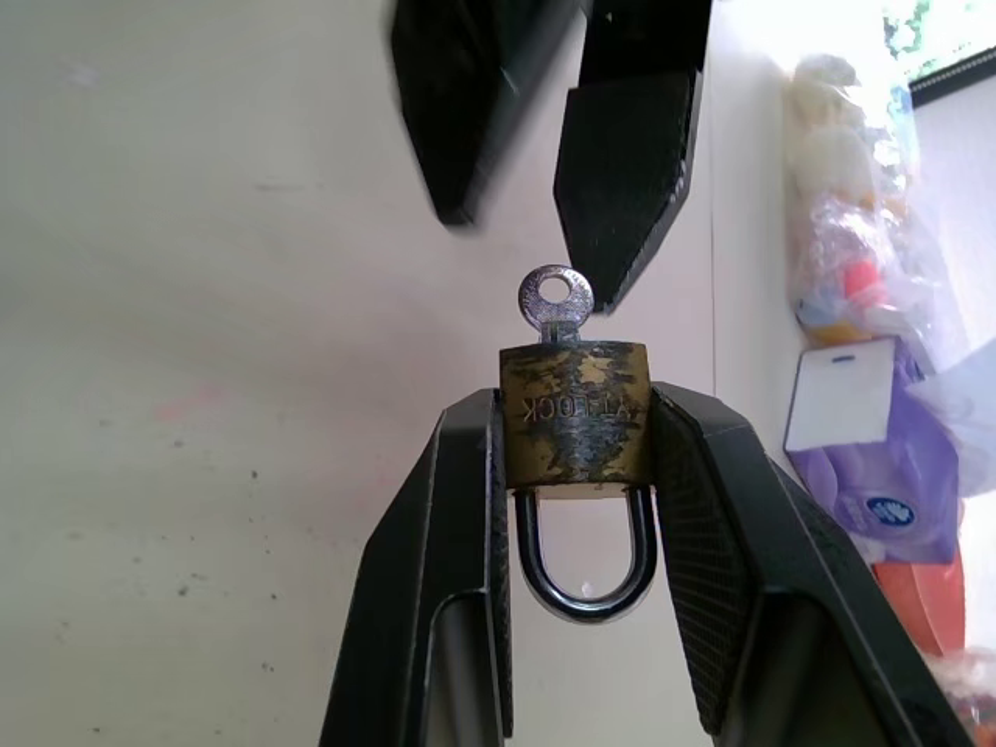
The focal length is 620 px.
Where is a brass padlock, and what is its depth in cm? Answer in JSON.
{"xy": [576, 396], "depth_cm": 9.1}
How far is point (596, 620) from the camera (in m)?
0.090
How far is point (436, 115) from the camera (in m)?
0.093
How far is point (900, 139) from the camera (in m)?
0.478
